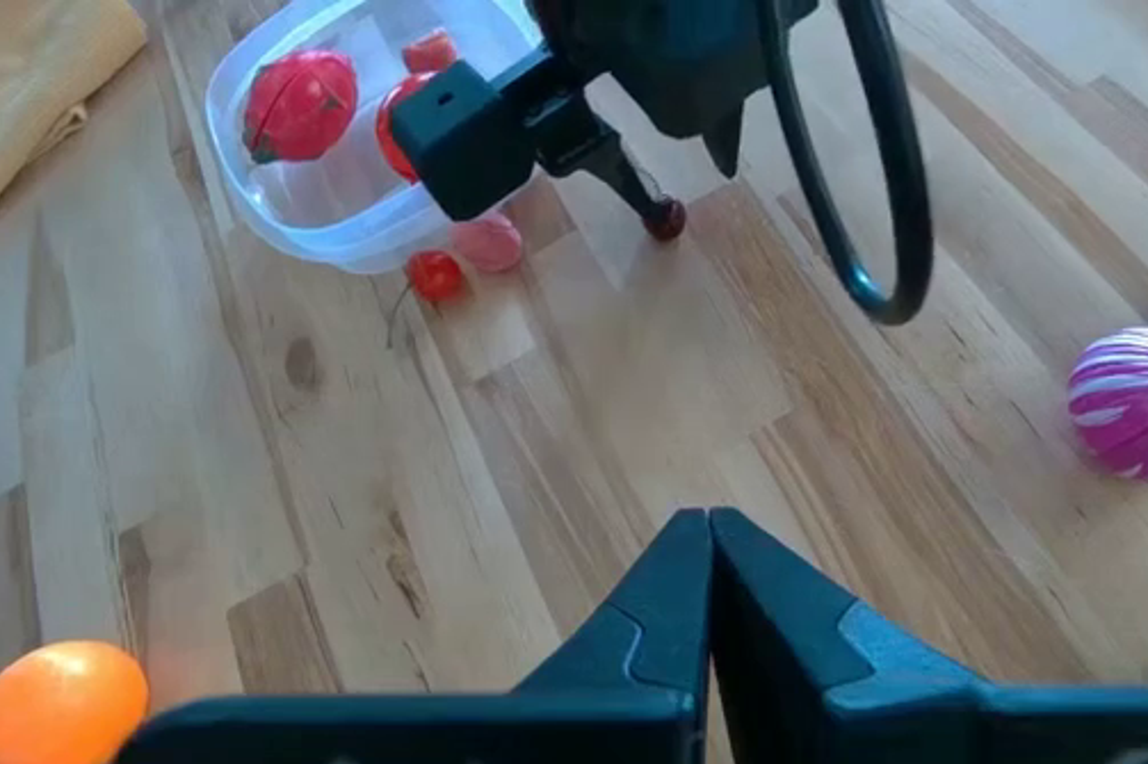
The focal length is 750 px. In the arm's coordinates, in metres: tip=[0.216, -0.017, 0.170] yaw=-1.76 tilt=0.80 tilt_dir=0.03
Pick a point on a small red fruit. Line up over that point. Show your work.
Small red fruit: pixel (434, 272)
Spot straight below the gripper: (775, 665)
Offset right in the image ≈ -0.152 m
Offset up in the image ≈ 0.186 m
Image right, in the arm's axes = (cos(yaw), sin(yaw)) = (cos(-1.76), sin(-1.76)) = (-0.188, -0.982)
Image up, in the arm's axes = (-sin(yaw), cos(yaw)) = (0.982, -0.188)
Move = offset right · image right + offset up · image up = -0.152 · (-0.188, -0.982) + 0.186 · (0.982, -0.188) = (0.211, 0.114) m
New position = tip + move = (0.216, -0.017) + (0.211, 0.114) = (0.427, 0.097) m
Length of the move = √(0.211² + 0.114²) = 0.240 m
Lined up before the move (within 0.02 m)? 0.240 ≥ 0.02, so no
